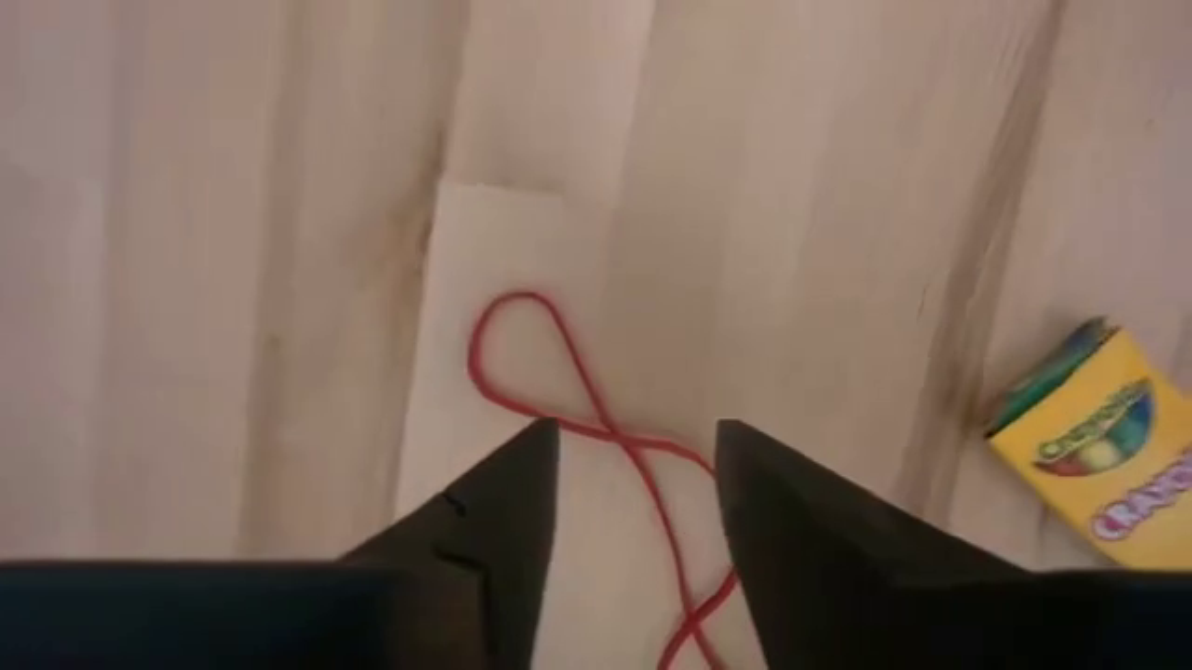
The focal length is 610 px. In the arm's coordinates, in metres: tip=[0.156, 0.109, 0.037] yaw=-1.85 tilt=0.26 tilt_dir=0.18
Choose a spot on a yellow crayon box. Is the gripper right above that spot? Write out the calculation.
Yellow crayon box: pixel (1090, 428)
Spot straight below the gripper: (653, 386)
Offset right in the image ~ 0.099 m
Offset up in the image ~ -0.005 m
Image right, in the arm's axes = (cos(yaw), sin(yaw)) = (cos(-1.85), sin(-1.85)) = (-0.276, -0.961)
Image up, in the arm's axes = (-sin(yaw), cos(yaw)) = (0.961, -0.276)
Move = offset right * image right + offset up * image up = 0.099 * (-0.276, -0.961) + (-0.005) * (0.961, -0.276) = (-0.032, -0.094) m
Target = tip + move = (0.156, 0.109) + (-0.032, -0.094) = (0.124, 0.015) m
Length of the move = sqrt((-0.032)**2 + (-0.094)**2) = 0.099 m
Lined up (within 0.02 m)? 0.099 >= 0.02, so no
